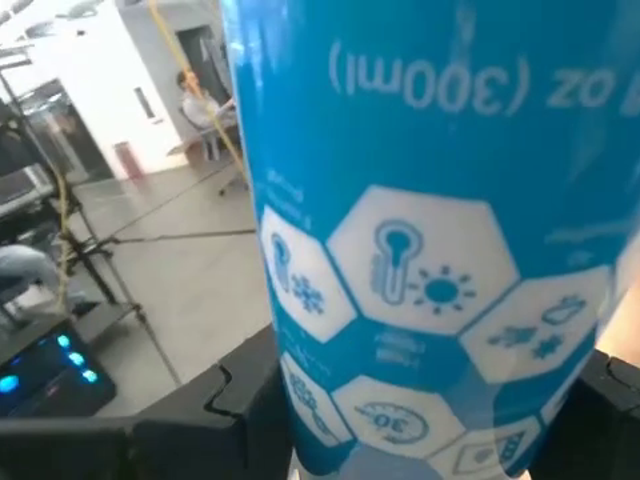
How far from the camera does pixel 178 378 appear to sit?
7.486 ft

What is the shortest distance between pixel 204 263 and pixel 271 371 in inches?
141.57

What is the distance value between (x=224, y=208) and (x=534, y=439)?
4.76m

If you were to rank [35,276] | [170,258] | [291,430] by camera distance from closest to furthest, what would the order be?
[291,430] < [35,276] < [170,258]

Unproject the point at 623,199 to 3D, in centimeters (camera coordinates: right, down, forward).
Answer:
(2.9, -0.4, 3.9)

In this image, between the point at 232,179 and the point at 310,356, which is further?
the point at 232,179

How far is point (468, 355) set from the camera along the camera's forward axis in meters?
0.05

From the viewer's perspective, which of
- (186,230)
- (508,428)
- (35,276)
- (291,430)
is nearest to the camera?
(508,428)

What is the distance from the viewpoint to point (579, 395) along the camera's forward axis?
0.207ft

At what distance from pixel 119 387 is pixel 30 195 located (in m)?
1.17

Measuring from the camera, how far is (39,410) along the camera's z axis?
215.2 centimetres

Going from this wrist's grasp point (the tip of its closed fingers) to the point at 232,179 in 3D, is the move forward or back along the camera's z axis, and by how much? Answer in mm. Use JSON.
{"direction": "forward", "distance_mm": 5447}

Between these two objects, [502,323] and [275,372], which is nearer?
[502,323]

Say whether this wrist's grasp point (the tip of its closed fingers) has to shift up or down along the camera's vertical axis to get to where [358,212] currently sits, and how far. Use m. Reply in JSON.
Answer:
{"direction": "up", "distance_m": 0.023}

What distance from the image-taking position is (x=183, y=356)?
2.44 metres

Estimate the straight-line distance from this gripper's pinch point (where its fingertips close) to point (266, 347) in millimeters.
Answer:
39

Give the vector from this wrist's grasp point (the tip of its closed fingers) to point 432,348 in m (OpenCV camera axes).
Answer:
(-0.005, -0.007, -0.058)

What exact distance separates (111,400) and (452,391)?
8.841 ft

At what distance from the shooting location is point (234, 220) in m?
4.27

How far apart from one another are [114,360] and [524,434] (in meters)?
2.98

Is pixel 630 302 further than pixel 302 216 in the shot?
Yes

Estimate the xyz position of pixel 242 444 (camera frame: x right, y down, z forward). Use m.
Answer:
(-0.011, 0.029, 0.061)

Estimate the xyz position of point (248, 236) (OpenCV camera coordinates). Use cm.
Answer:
(-60.1, -2.8, 374.5)

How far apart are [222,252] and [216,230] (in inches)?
24.11

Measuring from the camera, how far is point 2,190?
2.45 metres

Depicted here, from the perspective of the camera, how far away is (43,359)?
7.128ft

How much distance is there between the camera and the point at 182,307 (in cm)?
299.5
